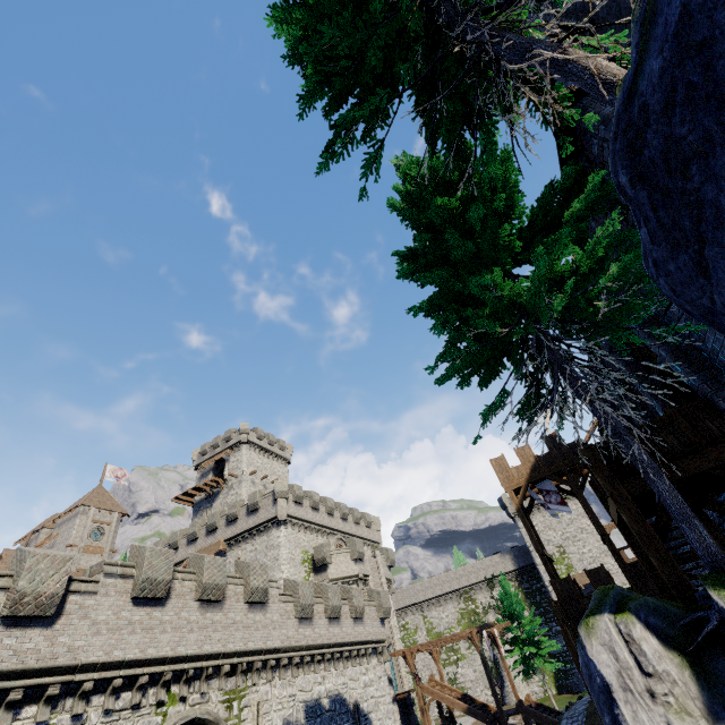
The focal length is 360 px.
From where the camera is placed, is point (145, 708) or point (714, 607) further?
point (145, 708)

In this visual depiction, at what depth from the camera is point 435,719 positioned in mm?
46844

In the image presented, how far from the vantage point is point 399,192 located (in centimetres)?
1012

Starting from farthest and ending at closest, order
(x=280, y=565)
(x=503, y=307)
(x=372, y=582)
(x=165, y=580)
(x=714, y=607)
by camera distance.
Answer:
(x=372, y=582) → (x=280, y=565) → (x=165, y=580) → (x=503, y=307) → (x=714, y=607)

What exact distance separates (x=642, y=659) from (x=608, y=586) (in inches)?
59.3

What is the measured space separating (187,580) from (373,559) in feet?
92.5

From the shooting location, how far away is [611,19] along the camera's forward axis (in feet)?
31.9

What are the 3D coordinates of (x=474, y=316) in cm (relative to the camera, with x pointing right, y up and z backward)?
(216, 89, -703)

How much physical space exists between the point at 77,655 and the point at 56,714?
57.9 inches

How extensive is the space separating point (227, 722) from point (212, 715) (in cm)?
109

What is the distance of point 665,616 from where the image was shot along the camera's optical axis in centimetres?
541

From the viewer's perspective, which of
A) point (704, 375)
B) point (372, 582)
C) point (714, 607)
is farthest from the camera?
point (372, 582)

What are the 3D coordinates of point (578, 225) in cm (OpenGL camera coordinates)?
(441, 279, -740)

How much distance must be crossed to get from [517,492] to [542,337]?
2223cm

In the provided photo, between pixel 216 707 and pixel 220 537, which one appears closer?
pixel 216 707

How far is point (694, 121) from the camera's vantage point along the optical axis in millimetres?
1992

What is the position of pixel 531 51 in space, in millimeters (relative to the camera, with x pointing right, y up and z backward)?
(1978, 3632, -4234)

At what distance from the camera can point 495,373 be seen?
941 centimetres

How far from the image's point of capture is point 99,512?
52250 mm

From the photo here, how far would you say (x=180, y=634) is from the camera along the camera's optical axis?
49.9 ft

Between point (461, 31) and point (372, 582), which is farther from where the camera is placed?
point (372, 582)

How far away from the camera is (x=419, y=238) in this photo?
8008 millimetres

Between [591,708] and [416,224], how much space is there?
25704 millimetres
